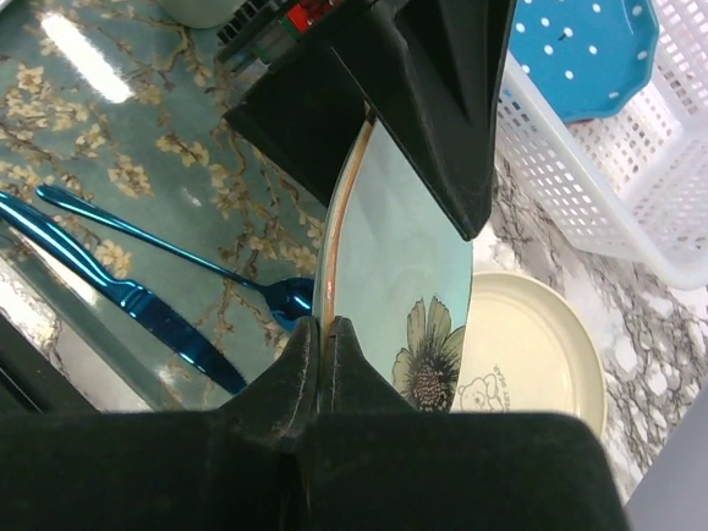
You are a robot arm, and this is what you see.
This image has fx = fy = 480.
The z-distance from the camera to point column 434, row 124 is 14 cm.
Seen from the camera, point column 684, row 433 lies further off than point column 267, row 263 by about 12 cm.
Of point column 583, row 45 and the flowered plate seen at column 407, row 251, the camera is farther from point column 583, row 45.
